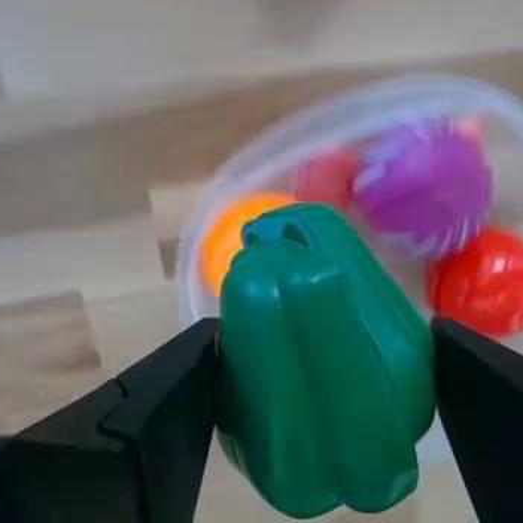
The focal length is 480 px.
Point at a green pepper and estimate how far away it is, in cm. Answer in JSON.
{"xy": [327, 401], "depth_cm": 8.2}
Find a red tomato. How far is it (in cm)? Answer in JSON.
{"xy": [486, 283], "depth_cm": 20.2}
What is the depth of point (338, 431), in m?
0.082
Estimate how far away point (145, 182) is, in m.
0.206
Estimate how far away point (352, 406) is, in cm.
8.2
